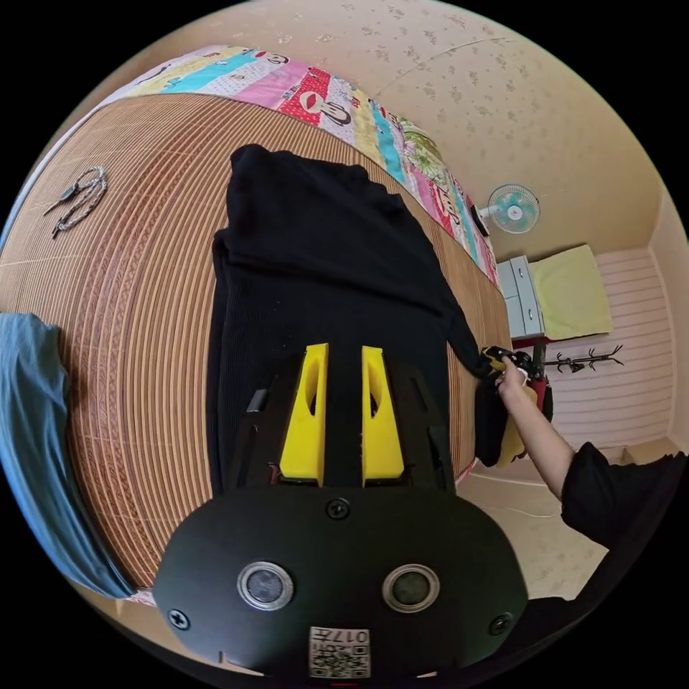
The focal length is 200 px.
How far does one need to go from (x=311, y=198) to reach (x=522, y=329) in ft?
9.057

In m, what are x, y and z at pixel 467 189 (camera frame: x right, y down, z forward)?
(1.046, -1.412, 1.222)

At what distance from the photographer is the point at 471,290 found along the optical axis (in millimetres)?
807

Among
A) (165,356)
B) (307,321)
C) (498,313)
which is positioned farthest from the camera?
(498,313)

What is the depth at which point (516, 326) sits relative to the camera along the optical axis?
1.984 metres

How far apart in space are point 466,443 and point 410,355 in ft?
1.592

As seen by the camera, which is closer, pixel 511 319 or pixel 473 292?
pixel 473 292

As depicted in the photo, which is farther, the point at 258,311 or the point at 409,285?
the point at 409,285

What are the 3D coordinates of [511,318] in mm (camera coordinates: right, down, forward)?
(2055, -416, 2018)

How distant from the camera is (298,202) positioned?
10.39 inches

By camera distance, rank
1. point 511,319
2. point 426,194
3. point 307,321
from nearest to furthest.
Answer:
point 307,321, point 426,194, point 511,319

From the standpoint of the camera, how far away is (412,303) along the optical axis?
17.15 inches

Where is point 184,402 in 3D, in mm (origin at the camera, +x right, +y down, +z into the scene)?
(-187, 59, 183)

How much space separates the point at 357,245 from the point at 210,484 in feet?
1.406

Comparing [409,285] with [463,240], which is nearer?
[409,285]

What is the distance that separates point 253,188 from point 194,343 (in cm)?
23.4

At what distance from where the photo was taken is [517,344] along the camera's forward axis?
7.141 feet

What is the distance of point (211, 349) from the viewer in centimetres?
20.1

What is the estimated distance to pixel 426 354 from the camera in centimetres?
46.1

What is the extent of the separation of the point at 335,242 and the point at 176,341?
0.272m

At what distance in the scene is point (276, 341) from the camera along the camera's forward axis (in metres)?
0.239

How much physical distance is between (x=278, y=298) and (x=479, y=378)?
32.56 inches

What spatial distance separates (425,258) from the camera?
19.66 inches
